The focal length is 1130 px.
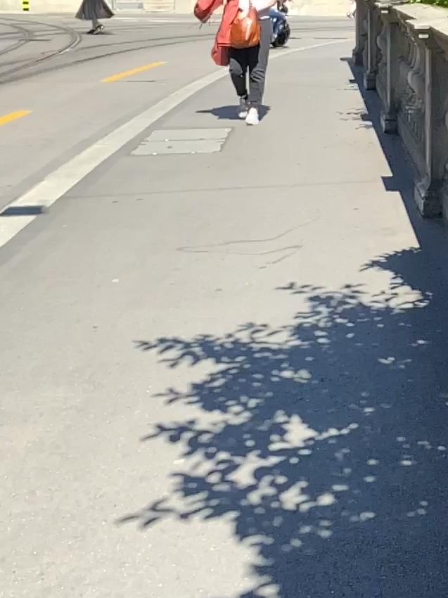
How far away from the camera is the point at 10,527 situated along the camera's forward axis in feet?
10.0

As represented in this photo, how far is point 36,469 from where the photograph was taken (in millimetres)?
3390

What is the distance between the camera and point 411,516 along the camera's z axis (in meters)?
2.88

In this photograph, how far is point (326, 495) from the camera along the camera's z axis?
119 inches

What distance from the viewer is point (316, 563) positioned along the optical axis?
107 inches

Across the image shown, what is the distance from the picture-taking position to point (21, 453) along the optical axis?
350 centimetres

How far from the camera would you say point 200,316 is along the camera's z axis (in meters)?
4.62

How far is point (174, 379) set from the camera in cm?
399
